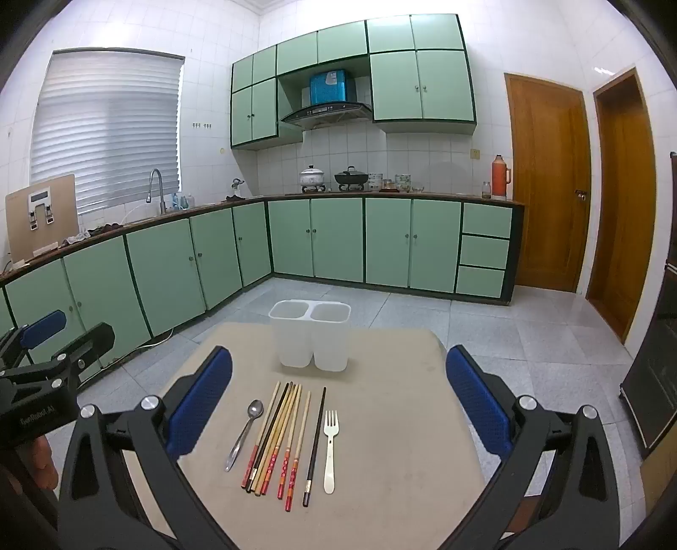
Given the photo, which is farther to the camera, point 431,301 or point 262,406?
point 431,301

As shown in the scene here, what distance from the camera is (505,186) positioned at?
5.206 ft

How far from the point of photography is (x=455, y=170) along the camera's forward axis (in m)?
1.997

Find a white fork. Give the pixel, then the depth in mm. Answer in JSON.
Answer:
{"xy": [330, 448], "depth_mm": 323}

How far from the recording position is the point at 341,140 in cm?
231.2

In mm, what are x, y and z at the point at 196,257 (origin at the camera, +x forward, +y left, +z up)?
(1600, 987, 136)

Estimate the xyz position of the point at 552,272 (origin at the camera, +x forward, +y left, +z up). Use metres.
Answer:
(1.882, -2.050, 0.039)

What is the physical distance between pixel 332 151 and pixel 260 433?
2.533 metres

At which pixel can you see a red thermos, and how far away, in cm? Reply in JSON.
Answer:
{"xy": [501, 176], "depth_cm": 156.1}

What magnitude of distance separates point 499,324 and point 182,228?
7.237 ft

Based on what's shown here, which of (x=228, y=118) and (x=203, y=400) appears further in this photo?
(x=228, y=118)

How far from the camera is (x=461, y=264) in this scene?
1.755 metres

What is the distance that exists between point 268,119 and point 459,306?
232.7cm

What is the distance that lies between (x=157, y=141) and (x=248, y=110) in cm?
97.7

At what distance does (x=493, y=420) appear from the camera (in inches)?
2.68

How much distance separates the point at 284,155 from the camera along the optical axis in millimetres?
2607

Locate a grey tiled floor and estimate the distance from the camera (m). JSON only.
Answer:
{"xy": [507, 329], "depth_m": 1.423}

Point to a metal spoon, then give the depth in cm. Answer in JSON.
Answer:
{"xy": [245, 432], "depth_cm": 34.6}

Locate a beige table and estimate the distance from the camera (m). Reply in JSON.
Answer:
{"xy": [381, 466], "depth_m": 0.289}

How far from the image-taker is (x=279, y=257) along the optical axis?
94.96 inches

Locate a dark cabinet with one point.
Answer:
[660,372]

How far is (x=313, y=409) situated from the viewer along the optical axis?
1.315 ft

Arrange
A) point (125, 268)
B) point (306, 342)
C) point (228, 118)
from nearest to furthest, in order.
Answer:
point (306, 342)
point (125, 268)
point (228, 118)
